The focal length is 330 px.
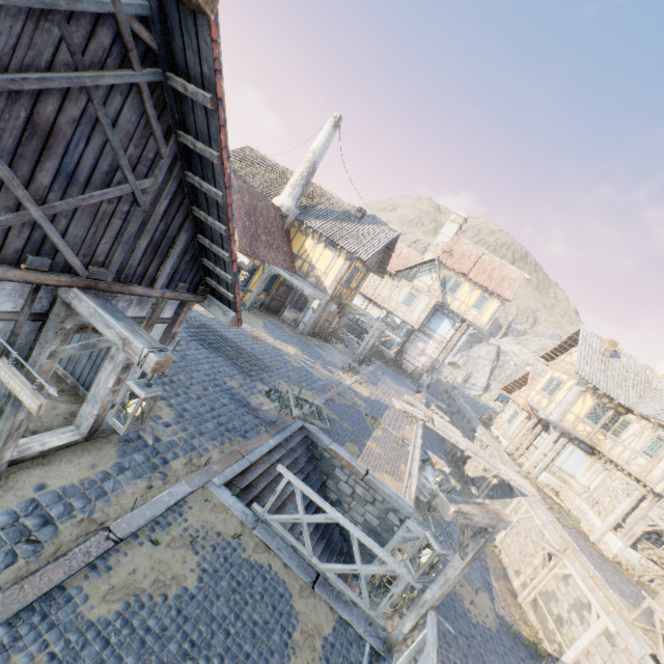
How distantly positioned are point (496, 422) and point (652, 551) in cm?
1365

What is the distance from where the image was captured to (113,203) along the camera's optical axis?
345 cm

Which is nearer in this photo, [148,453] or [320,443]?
[148,453]

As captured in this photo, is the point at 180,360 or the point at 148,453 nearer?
the point at 148,453

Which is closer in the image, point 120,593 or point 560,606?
point 120,593

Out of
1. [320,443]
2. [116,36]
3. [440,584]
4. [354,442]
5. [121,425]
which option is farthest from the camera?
[354,442]

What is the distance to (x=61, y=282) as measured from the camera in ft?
11.2

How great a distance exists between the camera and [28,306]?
3.57 meters

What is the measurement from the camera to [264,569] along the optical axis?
17.7 ft

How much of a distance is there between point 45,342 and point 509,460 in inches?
987

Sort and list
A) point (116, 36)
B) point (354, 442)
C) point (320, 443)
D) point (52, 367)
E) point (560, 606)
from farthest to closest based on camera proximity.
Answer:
point (560, 606)
point (354, 442)
point (320, 443)
point (52, 367)
point (116, 36)

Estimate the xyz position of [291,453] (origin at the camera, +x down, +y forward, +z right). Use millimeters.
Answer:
(3434, 9352, -1154)

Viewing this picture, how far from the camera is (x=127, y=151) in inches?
128

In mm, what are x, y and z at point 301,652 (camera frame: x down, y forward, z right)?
(4447, 4613, -425)

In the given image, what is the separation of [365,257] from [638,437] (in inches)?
704

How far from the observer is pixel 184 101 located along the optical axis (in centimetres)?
324

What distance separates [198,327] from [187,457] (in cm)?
696

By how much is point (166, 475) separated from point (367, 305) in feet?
91.3

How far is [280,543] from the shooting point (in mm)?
6004

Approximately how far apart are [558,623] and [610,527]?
22.2 ft

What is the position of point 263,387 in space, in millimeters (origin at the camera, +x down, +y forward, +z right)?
(1876, 11219, -2331)

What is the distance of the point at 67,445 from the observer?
17.3 ft

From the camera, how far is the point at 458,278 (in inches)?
1125
